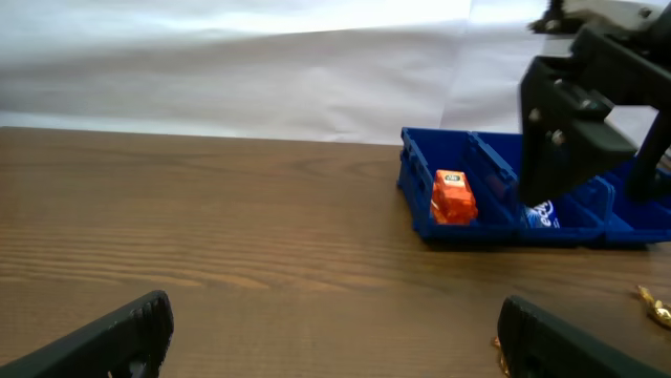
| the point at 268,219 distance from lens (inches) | 16.7 |
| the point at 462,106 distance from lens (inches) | 23.7 |
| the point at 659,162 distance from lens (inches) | 8.8 |
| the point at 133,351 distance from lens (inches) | 3.3 |
